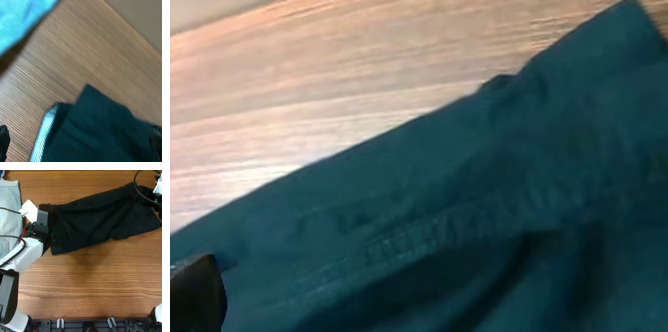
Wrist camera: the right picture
(1) Tell me the along-axis distance from the gripper's tips to the shorts at 513,238.
Solution: Approx. 99 millimeters.
(2) Is the shorts at 513,238 leftward or rightward of the gripper?
Solution: Going by the photo, right.
